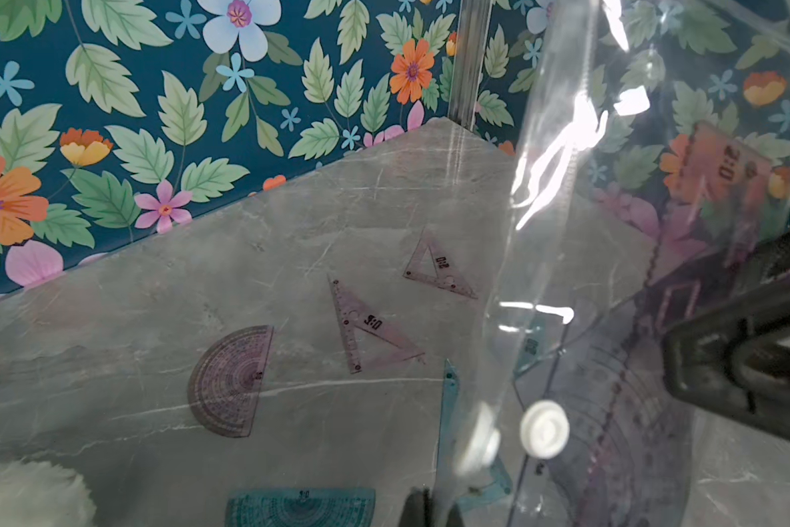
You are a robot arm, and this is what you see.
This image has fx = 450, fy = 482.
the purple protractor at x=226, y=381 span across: 0.06 m
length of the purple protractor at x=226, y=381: 0.09 m
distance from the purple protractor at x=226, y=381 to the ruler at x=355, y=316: 0.12 m
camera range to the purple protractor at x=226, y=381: 0.37 m
